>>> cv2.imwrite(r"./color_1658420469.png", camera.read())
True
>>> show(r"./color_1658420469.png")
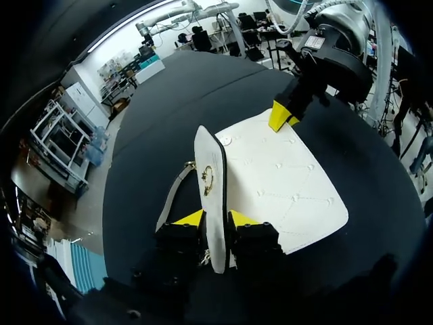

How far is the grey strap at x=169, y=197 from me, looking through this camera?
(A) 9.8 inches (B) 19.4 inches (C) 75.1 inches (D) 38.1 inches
A
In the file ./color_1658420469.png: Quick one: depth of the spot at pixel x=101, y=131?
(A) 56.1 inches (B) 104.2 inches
B
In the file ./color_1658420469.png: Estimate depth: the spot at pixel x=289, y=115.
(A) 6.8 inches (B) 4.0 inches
A
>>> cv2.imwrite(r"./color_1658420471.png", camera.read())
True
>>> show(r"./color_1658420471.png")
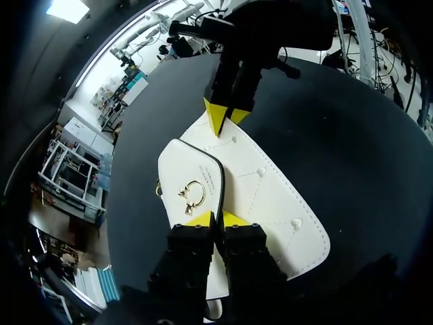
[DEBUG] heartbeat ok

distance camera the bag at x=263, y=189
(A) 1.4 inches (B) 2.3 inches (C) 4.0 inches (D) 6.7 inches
C
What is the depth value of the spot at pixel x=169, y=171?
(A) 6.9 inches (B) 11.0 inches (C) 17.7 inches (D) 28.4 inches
A
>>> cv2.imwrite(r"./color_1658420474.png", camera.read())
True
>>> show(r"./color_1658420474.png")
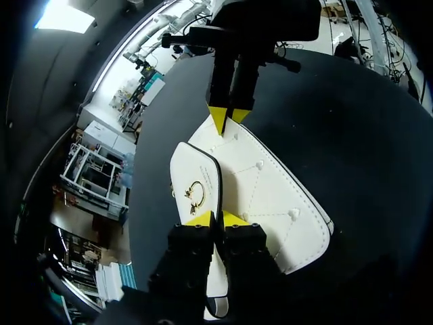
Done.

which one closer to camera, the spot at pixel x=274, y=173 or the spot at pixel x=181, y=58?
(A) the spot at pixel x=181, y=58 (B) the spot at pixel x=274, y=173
B
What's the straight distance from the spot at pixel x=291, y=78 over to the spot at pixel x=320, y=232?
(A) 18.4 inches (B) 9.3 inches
B
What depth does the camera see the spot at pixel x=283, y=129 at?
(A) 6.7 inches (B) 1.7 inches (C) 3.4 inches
A
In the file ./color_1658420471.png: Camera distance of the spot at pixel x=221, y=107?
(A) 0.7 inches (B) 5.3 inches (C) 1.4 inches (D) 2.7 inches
B
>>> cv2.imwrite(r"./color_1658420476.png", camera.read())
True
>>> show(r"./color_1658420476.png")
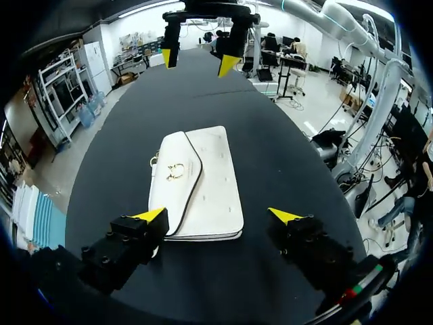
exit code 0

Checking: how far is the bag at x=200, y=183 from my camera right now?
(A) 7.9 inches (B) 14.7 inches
A
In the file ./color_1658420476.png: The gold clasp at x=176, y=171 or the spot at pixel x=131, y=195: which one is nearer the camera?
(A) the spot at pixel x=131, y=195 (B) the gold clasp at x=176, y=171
B
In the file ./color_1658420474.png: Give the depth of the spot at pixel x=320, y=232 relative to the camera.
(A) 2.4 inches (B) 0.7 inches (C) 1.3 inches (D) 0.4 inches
A
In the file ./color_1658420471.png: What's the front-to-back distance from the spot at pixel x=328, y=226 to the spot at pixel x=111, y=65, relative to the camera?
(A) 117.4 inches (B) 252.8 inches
A
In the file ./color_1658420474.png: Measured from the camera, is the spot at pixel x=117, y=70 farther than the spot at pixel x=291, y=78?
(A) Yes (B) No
A
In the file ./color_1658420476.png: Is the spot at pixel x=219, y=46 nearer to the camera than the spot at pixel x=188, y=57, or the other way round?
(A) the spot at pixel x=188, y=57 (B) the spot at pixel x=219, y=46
B
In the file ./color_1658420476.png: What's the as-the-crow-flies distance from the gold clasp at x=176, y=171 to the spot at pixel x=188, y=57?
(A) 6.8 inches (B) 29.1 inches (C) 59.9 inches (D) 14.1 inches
C
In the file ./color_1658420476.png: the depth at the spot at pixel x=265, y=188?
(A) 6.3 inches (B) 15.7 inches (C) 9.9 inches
C
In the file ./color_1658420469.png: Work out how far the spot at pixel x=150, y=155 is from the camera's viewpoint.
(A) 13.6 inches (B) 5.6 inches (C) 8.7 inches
A
